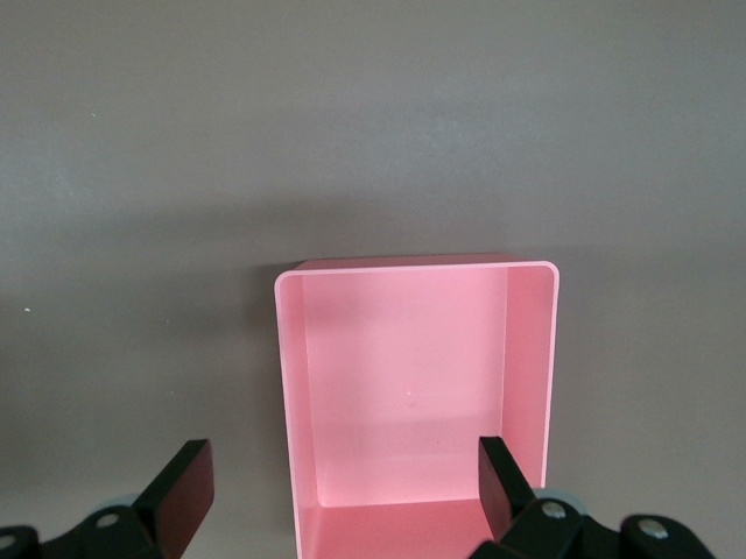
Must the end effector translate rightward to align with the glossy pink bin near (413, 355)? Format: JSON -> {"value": true}
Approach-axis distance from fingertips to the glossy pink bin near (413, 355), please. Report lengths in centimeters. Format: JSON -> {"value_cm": 32.9}
